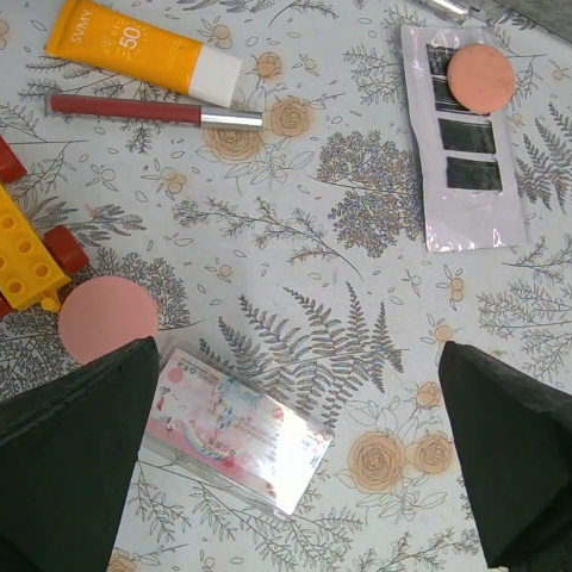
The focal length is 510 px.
Suppose the image is a map with north at the bottom. Is the orange sunscreen tube north of the coral-pink disc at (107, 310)?
no
Turn the image a quarter turn counterclockwise. Which of the orange sunscreen tube or the coral-pink disc would then be further left?
the orange sunscreen tube
